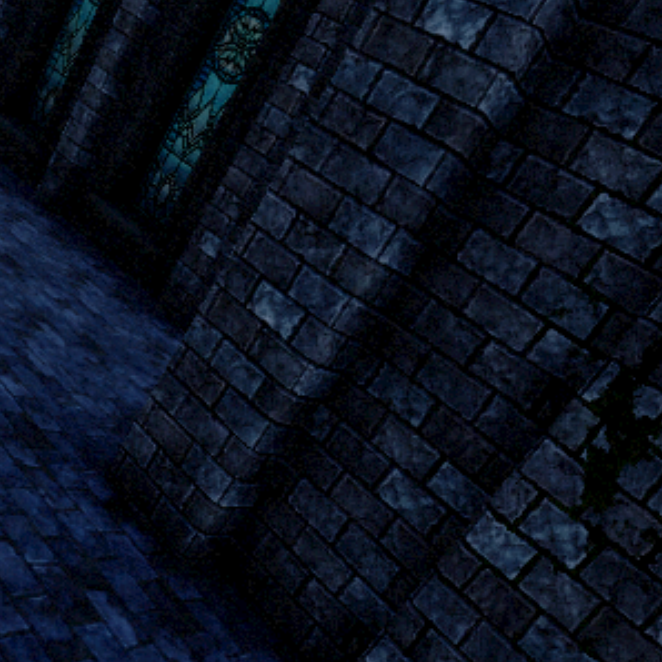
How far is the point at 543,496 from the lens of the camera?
9.53ft

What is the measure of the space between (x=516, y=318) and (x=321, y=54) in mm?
5474

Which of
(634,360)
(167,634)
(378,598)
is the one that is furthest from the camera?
(378,598)

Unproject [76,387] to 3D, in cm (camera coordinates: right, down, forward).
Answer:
(-189, 43, 508)

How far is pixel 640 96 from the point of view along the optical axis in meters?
3.39

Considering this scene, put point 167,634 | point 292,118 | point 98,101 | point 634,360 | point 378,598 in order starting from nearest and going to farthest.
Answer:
point 634,360
point 167,634
point 378,598
point 292,118
point 98,101

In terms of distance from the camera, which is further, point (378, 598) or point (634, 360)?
point (378, 598)

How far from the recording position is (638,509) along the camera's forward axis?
2.74 m

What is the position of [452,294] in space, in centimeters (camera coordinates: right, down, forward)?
(56, -14, 360)

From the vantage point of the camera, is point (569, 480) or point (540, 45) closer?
point (569, 480)

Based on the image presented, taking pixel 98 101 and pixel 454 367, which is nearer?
pixel 454 367

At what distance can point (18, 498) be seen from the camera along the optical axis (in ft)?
11.1

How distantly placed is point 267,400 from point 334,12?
567 centimetres

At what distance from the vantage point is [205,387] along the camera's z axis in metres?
3.87

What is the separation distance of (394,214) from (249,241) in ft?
2.69

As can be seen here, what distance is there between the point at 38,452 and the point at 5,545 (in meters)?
1.00

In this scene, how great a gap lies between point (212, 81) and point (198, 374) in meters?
6.52

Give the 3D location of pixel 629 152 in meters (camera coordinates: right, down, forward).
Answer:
(1.22, -0.70, 3.36)

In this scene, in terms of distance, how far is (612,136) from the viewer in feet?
11.2

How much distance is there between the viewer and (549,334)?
3340 mm

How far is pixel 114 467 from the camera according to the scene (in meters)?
4.09

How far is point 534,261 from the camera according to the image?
3448 mm

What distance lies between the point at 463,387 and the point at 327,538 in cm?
104
